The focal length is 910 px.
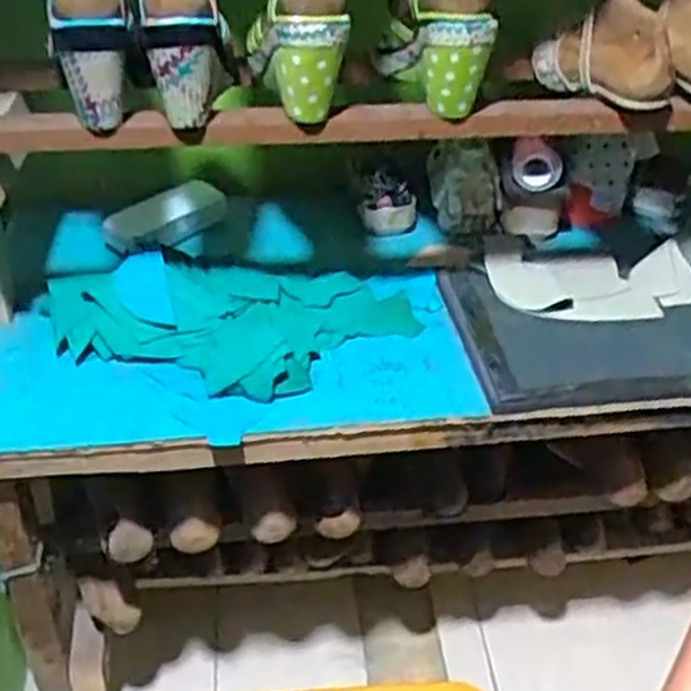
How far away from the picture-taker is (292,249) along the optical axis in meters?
1.079

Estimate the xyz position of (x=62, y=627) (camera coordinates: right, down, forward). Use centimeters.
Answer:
(-32.5, 32.3, 105.2)

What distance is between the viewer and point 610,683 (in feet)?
4.456

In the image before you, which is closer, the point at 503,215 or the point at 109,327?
the point at 109,327

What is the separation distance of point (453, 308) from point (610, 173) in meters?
0.292

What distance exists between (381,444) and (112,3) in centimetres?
45.9

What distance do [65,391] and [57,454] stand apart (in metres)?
0.072

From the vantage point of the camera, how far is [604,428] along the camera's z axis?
0.927m

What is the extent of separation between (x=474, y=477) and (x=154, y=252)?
17.36 inches

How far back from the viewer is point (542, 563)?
123.2 centimetres

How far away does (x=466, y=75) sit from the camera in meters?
0.799

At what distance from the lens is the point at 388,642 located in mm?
1347

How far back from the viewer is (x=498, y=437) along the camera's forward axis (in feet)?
2.972

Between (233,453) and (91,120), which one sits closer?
(91,120)

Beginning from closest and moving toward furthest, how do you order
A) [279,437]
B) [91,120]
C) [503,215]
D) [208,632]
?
[91,120] → [279,437] → [503,215] → [208,632]

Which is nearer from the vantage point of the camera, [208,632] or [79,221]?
[79,221]

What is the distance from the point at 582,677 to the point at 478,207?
73.4 centimetres

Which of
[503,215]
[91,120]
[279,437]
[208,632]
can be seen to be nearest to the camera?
[91,120]

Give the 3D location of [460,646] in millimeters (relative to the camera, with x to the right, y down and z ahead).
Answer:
(171, 449, 1364)

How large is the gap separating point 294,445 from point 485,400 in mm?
189

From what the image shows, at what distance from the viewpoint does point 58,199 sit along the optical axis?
0.964 meters

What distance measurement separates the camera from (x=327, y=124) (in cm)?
79.3

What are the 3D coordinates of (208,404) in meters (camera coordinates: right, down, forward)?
(-0.129, 0.056, 0.860)
